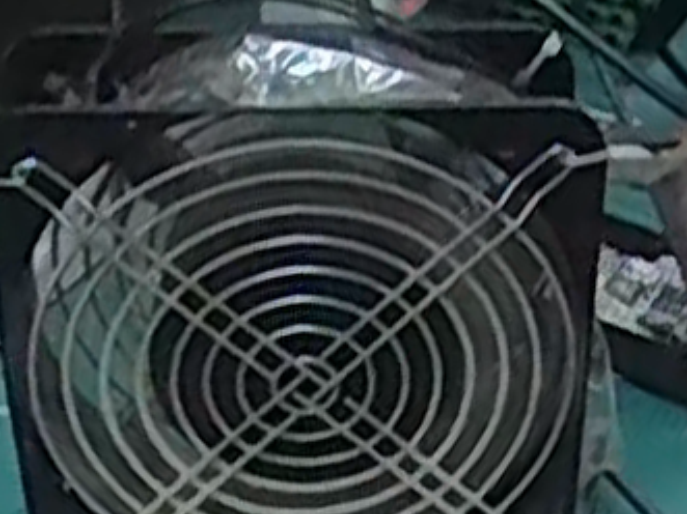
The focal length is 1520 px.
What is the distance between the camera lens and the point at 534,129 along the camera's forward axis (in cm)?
36.7

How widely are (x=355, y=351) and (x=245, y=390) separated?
0.100 ft

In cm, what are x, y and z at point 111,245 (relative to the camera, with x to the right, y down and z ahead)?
(-5.5, -0.3, 36.9)

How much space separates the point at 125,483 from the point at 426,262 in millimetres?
103

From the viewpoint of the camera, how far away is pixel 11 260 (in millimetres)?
377

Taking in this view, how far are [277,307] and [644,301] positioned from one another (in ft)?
0.62

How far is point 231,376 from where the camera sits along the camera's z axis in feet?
1.29

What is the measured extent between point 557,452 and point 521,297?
56mm

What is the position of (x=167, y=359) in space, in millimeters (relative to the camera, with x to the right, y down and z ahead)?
(-44, 26, 391)

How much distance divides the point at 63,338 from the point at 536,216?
121 millimetres

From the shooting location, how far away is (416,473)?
408 mm

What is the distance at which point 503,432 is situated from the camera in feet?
1.33

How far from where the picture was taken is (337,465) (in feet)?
1.33

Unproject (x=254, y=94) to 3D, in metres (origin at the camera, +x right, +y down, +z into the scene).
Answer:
(-0.020, -0.038, 0.362)

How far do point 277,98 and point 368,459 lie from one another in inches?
4.07

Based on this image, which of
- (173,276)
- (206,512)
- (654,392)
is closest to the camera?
(173,276)

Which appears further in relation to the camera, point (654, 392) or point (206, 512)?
point (654, 392)

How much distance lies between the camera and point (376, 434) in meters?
0.40

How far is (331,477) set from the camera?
0.41 meters

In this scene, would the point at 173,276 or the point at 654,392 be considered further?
the point at 654,392

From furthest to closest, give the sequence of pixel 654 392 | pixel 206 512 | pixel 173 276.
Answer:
pixel 654 392, pixel 206 512, pixel 173 276

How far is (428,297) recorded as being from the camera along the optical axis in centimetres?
38.3
